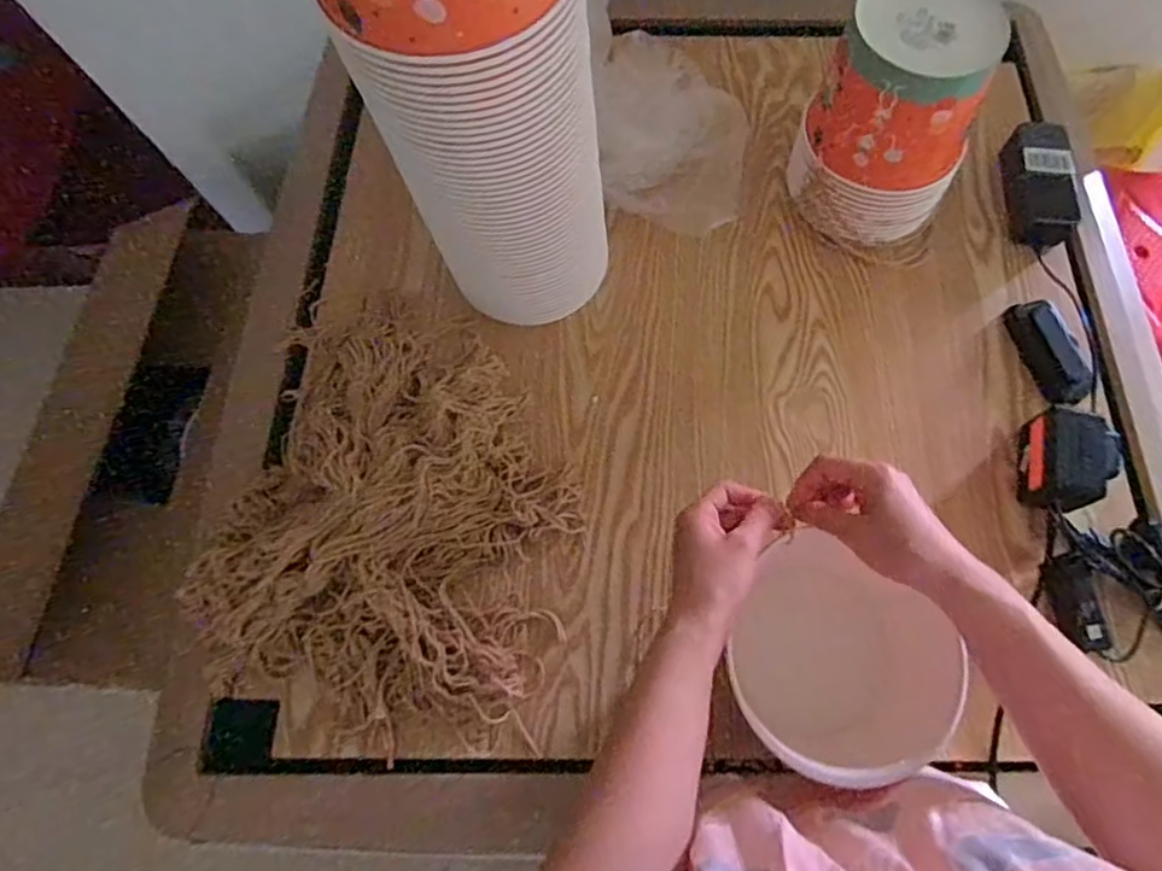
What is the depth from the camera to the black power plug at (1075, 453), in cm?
62.2
